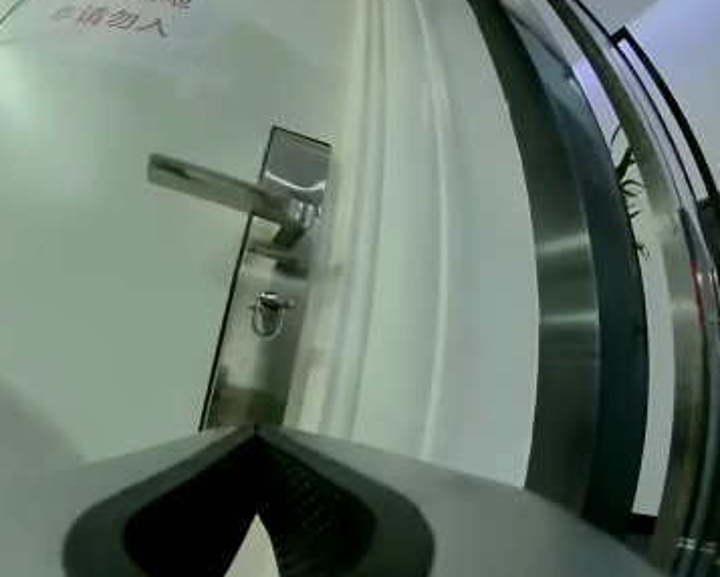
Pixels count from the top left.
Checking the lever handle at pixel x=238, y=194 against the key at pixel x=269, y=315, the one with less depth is the lever handle.
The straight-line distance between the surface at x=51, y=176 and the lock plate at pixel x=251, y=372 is 26.3 centimetres.
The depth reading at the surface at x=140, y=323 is 20.3 centimetres.
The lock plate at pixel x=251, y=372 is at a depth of 23.5 centimetres.
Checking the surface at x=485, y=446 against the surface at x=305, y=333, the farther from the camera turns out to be the surface at x=485, y=446.
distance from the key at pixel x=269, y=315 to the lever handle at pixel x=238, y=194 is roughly 10.5 centimetres
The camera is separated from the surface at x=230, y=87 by 28.7 centimetres.
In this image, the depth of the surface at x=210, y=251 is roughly 24.5 centimetres.
